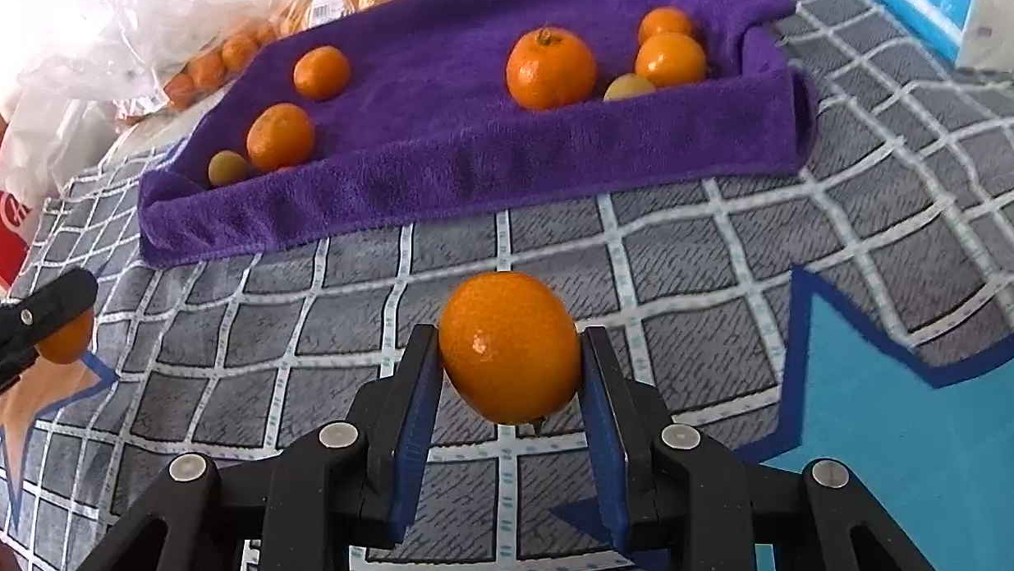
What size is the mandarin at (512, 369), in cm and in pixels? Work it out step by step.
Physical span ~ 3.4 cm
Endpoints: (498, 271), (520, 425)
Span in the image = sqrt((520 - 498)**2 + (425 - 271)**2) = 156 px
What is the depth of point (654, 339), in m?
0.15
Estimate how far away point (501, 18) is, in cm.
34.6
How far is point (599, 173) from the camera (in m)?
0.20
